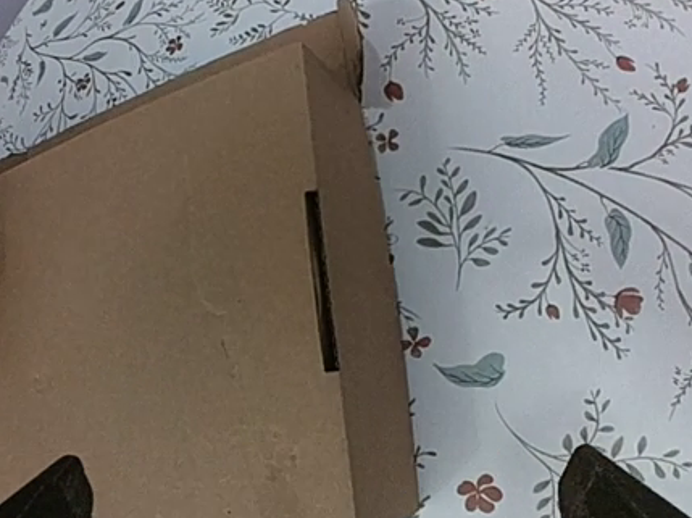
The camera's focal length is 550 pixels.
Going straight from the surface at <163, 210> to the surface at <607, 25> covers 21.2cm.
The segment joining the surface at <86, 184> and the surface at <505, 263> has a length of 18.5cm.
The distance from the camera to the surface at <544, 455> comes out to 19.5cm.
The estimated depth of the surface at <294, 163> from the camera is 18.5cm.
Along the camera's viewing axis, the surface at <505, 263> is 21.8cm out.
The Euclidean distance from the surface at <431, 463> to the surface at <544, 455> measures 4.5cm.
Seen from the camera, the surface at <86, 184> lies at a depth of 22.7cm.
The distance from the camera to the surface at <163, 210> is 20.5cm.
